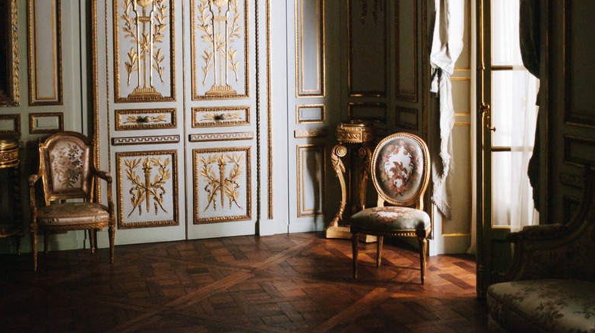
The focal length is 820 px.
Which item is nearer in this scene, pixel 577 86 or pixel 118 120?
pixel 577 86

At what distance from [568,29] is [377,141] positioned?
2.42 meters

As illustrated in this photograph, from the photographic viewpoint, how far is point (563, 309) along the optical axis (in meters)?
3.08

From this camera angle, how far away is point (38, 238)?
5.78 meters

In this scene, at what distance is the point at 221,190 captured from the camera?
6.09 m

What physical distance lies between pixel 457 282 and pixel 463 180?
3.01 feet

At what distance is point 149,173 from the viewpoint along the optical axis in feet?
19.3

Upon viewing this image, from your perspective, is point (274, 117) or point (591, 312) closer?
point (591, 312)

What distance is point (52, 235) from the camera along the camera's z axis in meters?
5.71

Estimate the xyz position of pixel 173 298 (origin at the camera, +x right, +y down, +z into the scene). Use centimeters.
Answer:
(-69, 74, 458)

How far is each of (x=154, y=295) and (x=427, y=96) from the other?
86.7 inches

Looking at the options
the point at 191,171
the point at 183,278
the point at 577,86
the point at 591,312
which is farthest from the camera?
the point at 191,171

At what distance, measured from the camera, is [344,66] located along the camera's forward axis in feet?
20.6

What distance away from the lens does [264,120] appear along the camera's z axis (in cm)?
613

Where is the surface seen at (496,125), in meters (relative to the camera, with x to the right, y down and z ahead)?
(1.13, -0.23, 4.66)

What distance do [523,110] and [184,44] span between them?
99.7 inches

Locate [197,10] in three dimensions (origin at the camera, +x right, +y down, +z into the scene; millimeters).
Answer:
(-715, -1124, 5898)

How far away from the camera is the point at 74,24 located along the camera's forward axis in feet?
18.5

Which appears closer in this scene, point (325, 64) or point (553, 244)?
point (553, 244)

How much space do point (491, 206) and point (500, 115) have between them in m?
0.63

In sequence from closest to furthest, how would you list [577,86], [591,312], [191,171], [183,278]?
[591,312] → [577,86] → [183,278] → [191,171]

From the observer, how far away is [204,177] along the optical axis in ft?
19.8

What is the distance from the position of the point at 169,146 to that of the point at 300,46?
1245 mm
